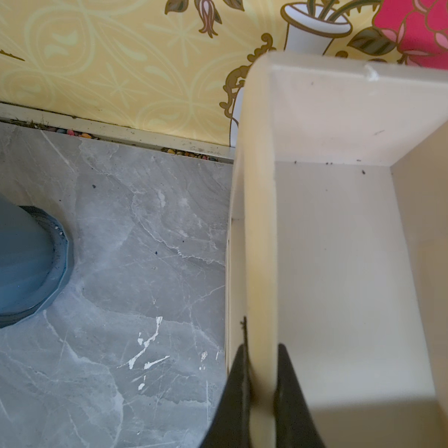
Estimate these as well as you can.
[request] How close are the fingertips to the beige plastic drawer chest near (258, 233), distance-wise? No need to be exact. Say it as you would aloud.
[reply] five centimetres
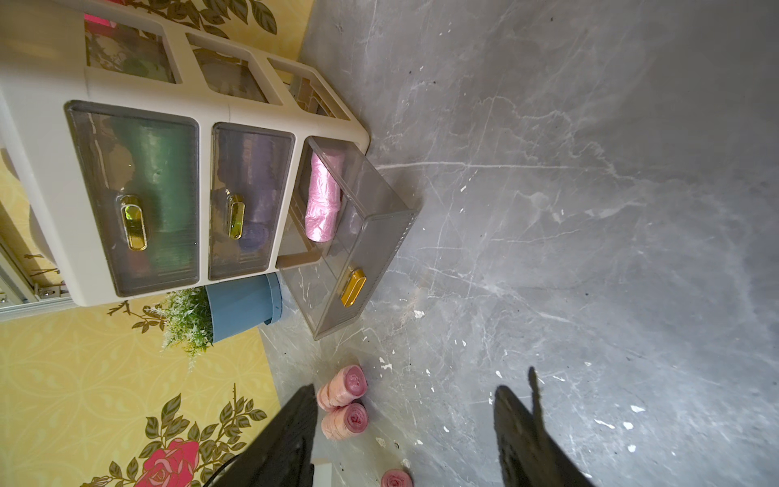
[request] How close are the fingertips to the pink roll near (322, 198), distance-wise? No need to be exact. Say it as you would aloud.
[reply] twenty-seven centimetres
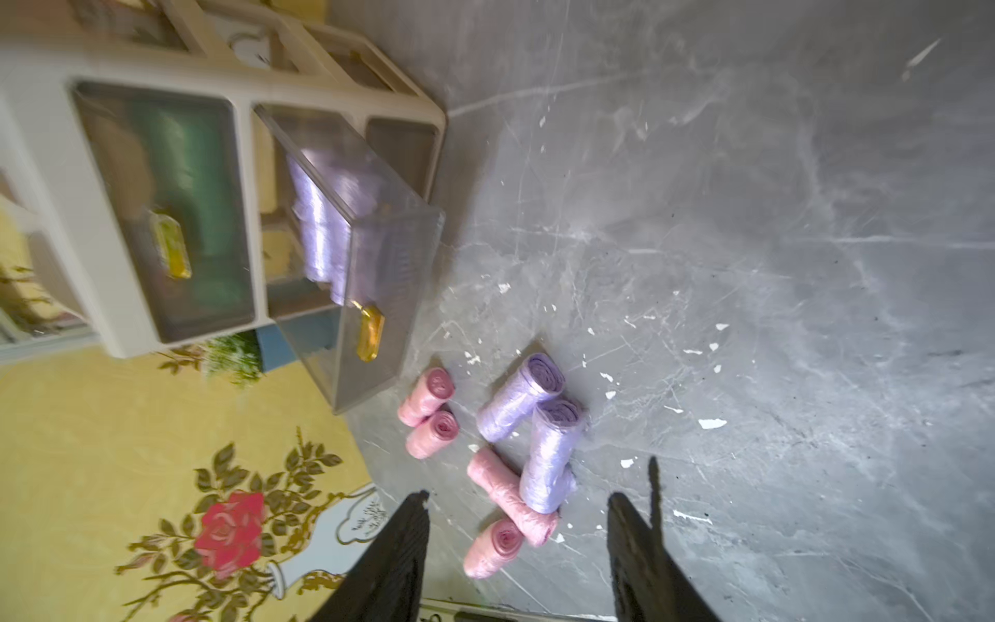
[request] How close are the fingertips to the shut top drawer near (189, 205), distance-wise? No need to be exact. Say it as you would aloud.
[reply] twenty-eight centimetres
